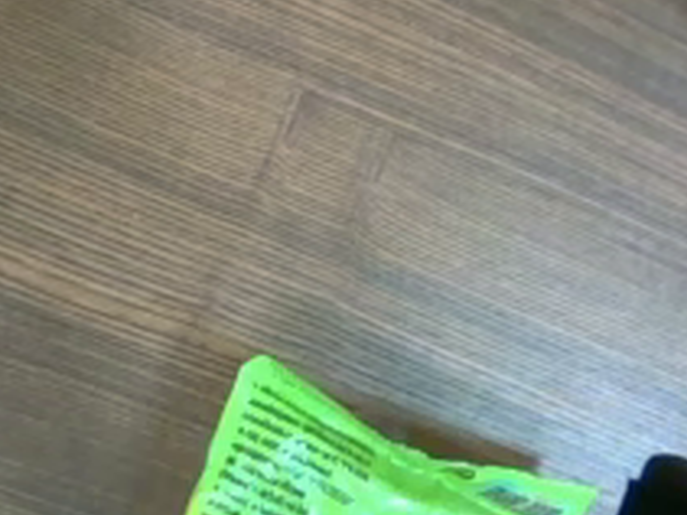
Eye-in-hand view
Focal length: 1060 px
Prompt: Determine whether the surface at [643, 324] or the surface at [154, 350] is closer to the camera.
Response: surface at [154, 350]

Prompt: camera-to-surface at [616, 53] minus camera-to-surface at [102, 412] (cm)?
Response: 6.2

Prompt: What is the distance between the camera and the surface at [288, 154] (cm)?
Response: 35.6

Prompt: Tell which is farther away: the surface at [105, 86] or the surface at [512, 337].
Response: surface at [512, 337]

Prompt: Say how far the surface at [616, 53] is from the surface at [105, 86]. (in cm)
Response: 18.8

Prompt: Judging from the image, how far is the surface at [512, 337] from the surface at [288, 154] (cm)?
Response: 10.7

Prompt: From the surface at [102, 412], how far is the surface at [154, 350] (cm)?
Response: 2.6

